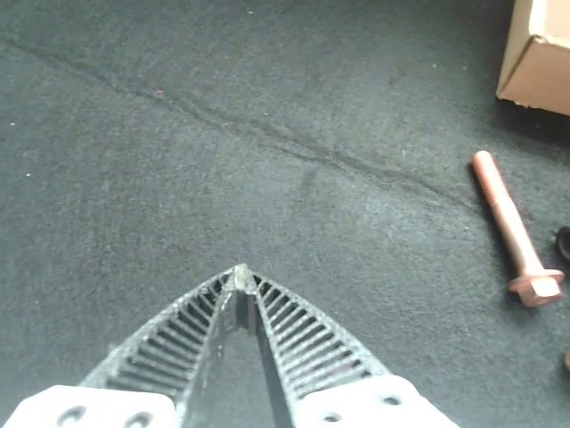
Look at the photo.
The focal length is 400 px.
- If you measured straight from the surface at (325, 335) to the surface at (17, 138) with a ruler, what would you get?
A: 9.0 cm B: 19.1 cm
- B: 19.1 cm
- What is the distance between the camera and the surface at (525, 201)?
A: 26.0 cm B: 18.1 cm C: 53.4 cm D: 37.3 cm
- B: 18.1 cm
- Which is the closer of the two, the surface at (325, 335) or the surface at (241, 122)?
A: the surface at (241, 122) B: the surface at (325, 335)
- B: the surface at (325, 335)
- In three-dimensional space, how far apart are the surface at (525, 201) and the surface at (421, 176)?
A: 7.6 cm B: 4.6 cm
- B: 4.6 cm
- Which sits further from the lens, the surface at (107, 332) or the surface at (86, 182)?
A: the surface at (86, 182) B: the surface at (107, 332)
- A: the surface at (86, 182)
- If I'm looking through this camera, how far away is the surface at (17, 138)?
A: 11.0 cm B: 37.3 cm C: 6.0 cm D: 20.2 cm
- D: 20.2 cm
